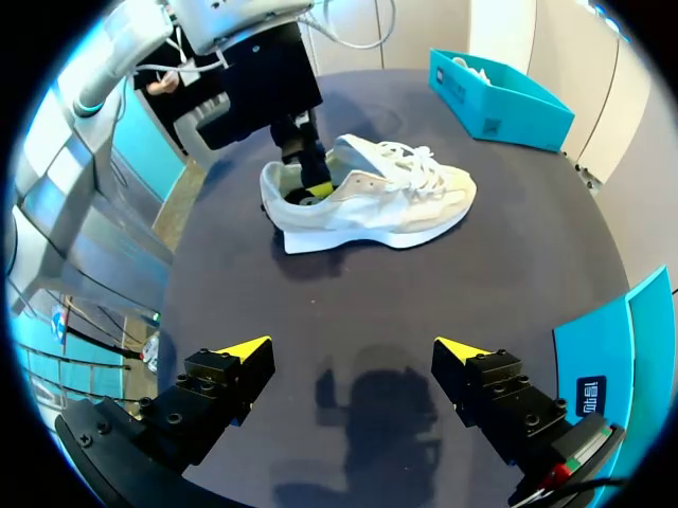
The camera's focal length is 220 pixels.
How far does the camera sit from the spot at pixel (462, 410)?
0.077 meters

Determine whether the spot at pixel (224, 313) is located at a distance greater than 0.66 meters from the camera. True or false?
false

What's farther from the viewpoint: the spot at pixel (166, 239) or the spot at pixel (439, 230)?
the spot at pixel (166, 239)

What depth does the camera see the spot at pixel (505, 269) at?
0.261 meters

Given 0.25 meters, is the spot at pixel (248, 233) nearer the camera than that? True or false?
false

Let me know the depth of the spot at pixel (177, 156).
1.809 meters

